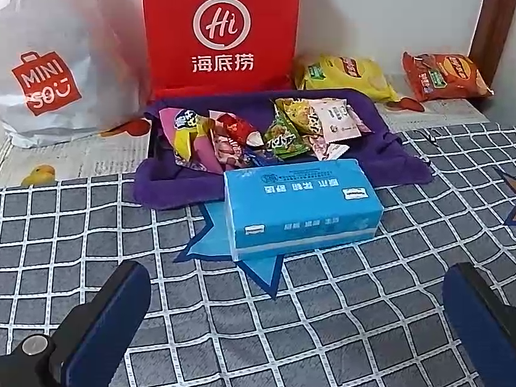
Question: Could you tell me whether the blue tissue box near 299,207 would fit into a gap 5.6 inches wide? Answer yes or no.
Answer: Yes

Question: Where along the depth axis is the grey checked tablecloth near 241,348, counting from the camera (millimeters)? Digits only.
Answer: 298

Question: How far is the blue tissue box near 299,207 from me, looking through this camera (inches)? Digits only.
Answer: 14.6

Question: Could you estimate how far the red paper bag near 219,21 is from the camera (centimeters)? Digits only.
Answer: 51.8

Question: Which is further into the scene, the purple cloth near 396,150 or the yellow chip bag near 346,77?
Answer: yellow chip bag

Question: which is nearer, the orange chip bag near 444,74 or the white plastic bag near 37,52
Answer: white plastic bag

